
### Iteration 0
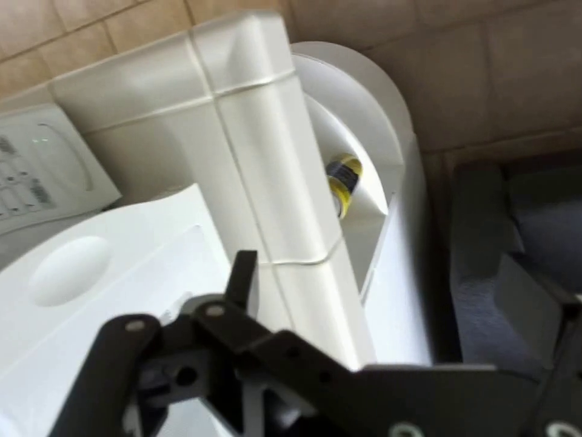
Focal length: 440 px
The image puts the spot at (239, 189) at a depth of 38.6 cm.

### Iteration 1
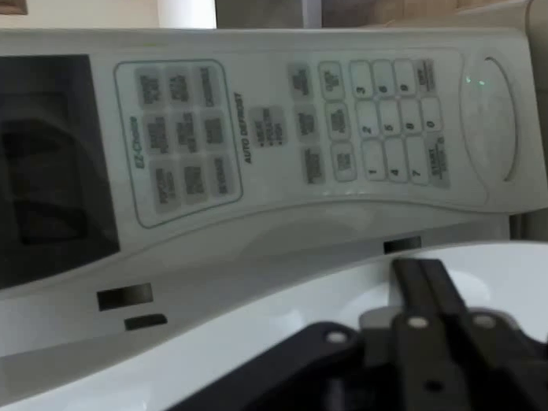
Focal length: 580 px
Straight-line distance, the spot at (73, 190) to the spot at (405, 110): 15.5 cm.
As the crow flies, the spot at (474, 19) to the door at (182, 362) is 29.9 cm.
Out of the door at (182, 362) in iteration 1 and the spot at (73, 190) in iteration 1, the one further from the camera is the spot at (73, 190) in iteration 1.
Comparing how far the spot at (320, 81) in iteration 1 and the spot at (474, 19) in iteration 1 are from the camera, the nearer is the spot at (320, 81) in iteration 1.

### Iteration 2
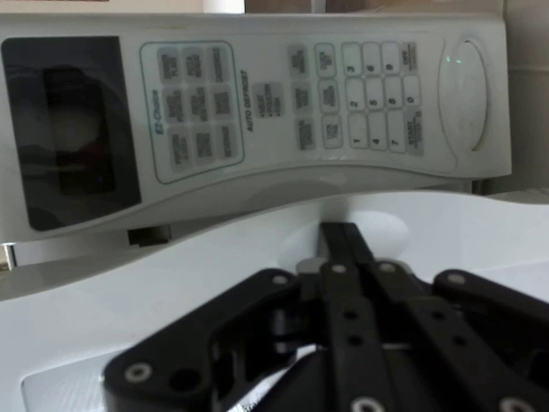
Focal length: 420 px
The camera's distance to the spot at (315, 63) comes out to 22.2 cm.
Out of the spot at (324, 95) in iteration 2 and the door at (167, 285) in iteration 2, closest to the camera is the door at (167, 285) in iteration 2.
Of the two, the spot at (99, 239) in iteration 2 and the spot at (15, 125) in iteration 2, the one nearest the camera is the spot at (15, 125) in iteration 2.

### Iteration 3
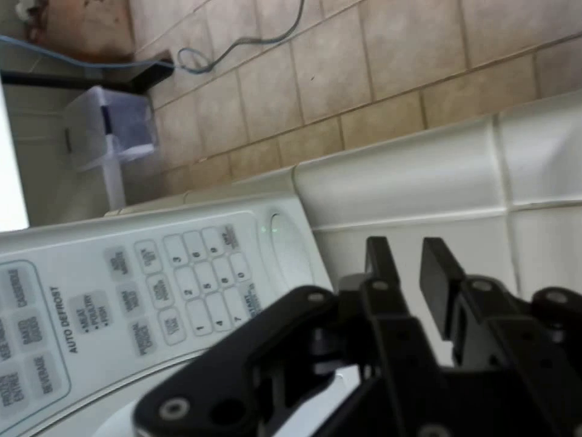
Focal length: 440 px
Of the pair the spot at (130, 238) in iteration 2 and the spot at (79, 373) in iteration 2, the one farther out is the spot at (130, 238) in iteration 2.
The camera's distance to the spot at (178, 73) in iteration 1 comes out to 24.5 cm.
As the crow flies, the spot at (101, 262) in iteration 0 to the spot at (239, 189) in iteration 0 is 14.6 cm.
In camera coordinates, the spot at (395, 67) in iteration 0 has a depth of 118.2 cm.
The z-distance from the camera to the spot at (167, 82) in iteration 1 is 24.3 cm.
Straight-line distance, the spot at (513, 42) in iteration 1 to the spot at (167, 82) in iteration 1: 18.4 cm.
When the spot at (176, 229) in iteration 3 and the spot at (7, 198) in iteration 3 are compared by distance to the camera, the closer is the spot at (176, 229) in iteration 3.
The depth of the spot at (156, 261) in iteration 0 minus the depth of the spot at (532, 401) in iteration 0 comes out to 23.1 cm.
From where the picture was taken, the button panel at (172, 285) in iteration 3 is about 23.7 cm away.
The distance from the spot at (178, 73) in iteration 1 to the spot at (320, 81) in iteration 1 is 6.4 cm.
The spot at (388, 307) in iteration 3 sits 11.2 cm from the camera.
